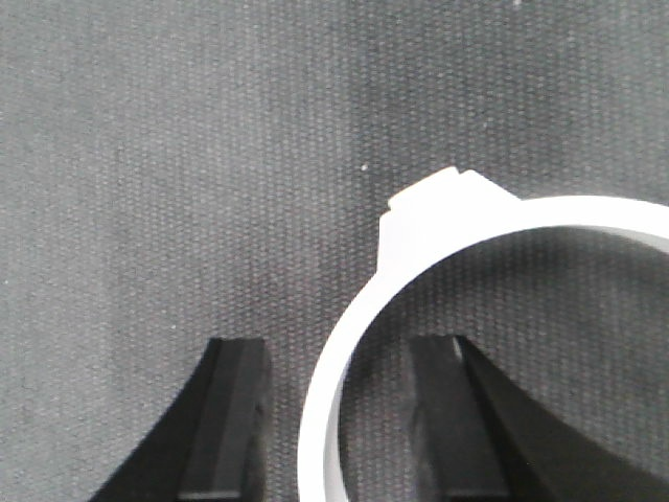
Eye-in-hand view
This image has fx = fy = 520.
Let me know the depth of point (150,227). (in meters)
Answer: 0.142 m
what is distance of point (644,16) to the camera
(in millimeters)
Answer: 116 mm
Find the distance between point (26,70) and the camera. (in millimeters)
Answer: 150 mm
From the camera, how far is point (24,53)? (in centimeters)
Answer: 15.0 cm
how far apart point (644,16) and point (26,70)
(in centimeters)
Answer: 16.1 cm
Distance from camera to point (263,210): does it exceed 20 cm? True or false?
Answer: False
